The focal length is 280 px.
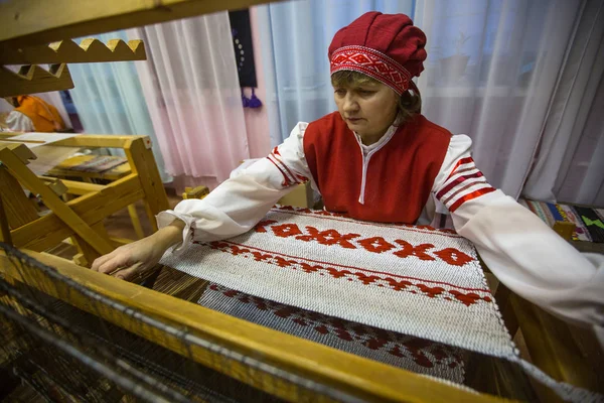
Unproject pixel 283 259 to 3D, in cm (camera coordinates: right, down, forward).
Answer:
(-5, 16, 80)

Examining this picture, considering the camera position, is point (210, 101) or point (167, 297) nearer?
point (167, 297)

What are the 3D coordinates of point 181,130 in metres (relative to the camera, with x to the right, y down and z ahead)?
(-1.02, -0.60, 2.41)

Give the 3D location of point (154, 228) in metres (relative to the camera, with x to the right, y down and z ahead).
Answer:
(-0.84, 0.15, 1.62)

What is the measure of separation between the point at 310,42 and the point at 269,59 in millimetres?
294

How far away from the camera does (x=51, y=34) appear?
0.36 m

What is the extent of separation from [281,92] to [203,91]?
690 millimetres

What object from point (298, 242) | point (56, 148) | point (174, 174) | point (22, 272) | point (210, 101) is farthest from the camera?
point (174, 174)

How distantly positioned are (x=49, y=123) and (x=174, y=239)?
118 inches

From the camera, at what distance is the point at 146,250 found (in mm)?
744

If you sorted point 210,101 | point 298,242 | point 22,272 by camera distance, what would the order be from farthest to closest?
point 210,101, point 298,242, point 22,272

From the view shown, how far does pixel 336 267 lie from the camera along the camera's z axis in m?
0.76

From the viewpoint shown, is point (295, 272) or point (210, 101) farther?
point (210, 101)

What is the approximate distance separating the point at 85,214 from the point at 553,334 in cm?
159

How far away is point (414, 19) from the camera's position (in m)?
1.49

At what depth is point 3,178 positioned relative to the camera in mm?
1036

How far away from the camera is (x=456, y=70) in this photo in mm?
1526

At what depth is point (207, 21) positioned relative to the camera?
1.90 m

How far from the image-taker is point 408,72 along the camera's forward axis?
0.82 m

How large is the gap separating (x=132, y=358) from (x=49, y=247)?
813mm

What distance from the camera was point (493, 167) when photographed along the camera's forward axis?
67.4 inches

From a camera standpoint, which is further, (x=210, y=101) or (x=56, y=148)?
(x=210, y=101)

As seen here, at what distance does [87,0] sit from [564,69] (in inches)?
76.2
